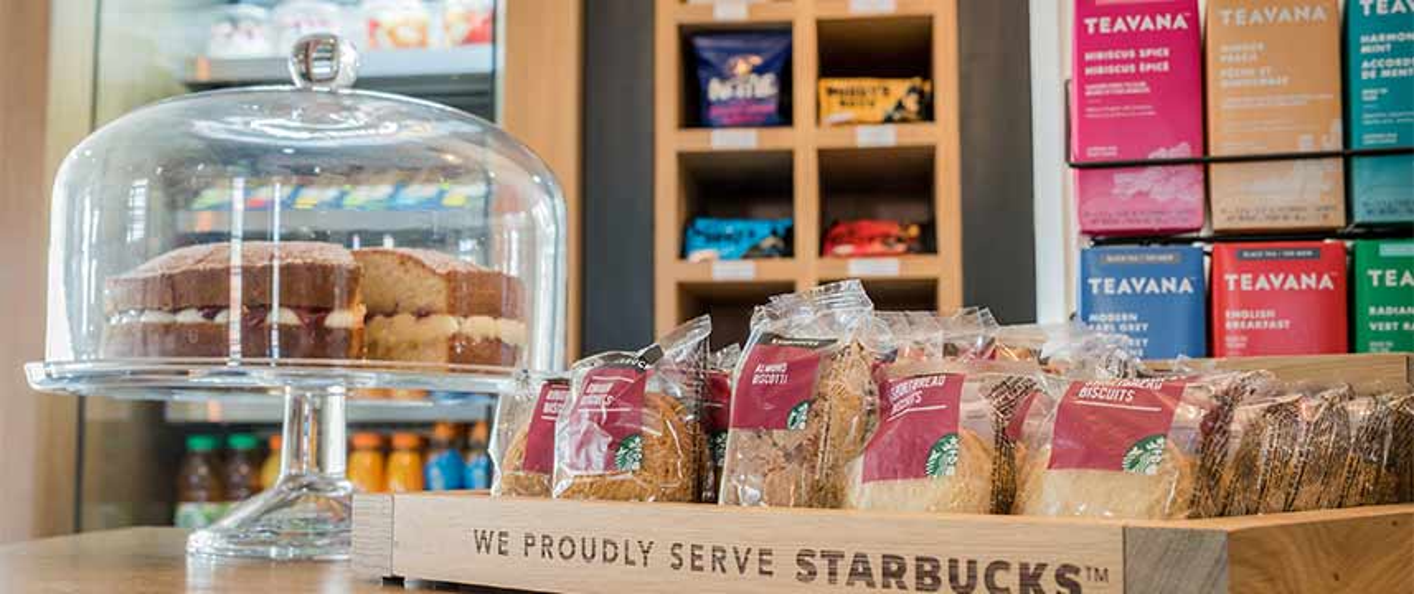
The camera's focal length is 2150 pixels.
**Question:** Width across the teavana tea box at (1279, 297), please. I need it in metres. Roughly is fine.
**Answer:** Probably around 0.08 m.

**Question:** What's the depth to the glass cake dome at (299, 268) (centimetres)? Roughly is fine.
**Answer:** Around 120 cm.

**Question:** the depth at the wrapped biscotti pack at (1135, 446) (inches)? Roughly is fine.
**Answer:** That's 34 in.

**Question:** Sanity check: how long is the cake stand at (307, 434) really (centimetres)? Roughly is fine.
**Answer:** Looks like 27 cm.

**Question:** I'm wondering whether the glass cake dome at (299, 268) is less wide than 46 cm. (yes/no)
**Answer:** yes

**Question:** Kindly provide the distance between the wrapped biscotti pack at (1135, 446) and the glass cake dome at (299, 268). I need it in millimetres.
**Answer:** That's roughly 529 mm.

